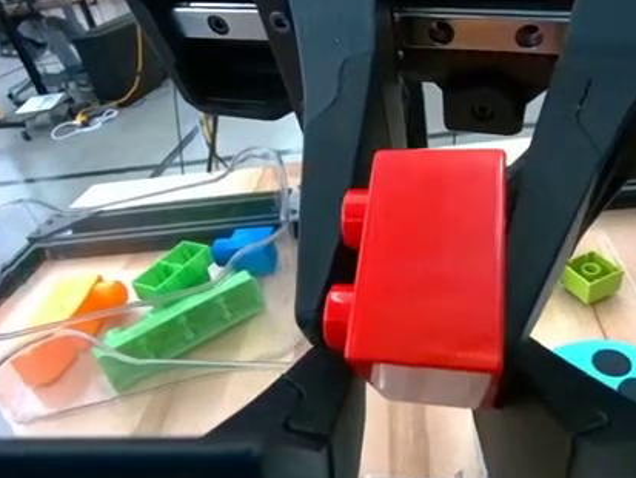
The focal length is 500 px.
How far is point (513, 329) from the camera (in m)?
0.076
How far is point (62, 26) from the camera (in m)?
4.364
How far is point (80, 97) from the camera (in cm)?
429.7
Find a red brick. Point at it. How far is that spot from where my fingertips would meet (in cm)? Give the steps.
Where the fingertips would meet: at (418, 332), depth: about 11.0 cm
Red brick: at (431, 272), depth: about 6.9 cm
Forward = object depth - fingertip depth = 6.9 - 11.0 = -4.1 cm
Right of the fingertips: about -0.2 cm
Down from the fingertips: about -1.5 cm
Straight-line distance = sqrt(forward^2 + right^2 + down^2) = sqrt((-4.1)^2 + (-0.2)^2 + (-1.5)^2) = 4.4 cm
